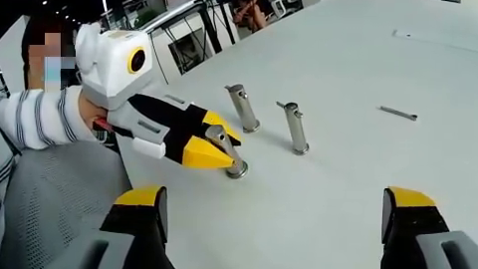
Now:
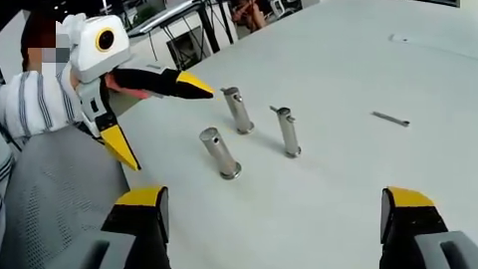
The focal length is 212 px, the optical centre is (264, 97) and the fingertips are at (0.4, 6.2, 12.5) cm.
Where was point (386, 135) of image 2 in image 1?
[393, 130]
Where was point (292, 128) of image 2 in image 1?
[299, 123]
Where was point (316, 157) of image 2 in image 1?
[323, 154]
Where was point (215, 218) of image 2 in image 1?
[222, 218]
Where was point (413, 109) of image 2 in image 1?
[419, 103]
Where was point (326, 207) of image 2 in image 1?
[334, 205]
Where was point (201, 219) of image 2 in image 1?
[207, 219]
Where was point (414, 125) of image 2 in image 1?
[422, 119]
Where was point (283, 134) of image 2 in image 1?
[290, 131]
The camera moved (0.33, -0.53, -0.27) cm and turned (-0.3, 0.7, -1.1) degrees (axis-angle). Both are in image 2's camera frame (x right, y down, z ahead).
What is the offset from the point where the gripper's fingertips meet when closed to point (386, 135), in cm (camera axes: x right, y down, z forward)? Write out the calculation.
In image 1: (393, 130)
Lens distortion: too large to triangulate
Depth ≈ 21.9 cm
Right of the camera ≈ 14.5 cm
Down from the camera ≈ 4.5 cm
From the fingertips = (right, down, depth) - fingertips = (14.5, 4.5, 21.9) - (0.4, 6.2, 12.5) = (14.1, -1.7, 9.4) cm
Between the fingers? no
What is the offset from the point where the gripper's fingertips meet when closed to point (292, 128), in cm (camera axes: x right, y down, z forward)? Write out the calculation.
In image 1: (299, 123)
Lens distortion: small
With the camera's turn undone = (299, 123) rotated by (0.3, -0.7, 1.1) degrees = (296, 122)
Disparity in y = 122 - 128 = -6 px, too small to triangulate
Depth ≈ 21.1 cm
Right of the camera = (x - centre x) * depth / focal length = (292 - 264) * 21.1 / 212 = 2.8 cm
Down from the camera = (y - centre y) * depth / focal length = (128 - 97) * 21.1 / 212 = 3.1 cm
From the fingertips = (right, down, depth) - fingertips = (2.8, 3.1, 21.1) - (0.4, 6.2, 12.5) = (2.4, -3.1, 8.6) cm
Between the fingers? no
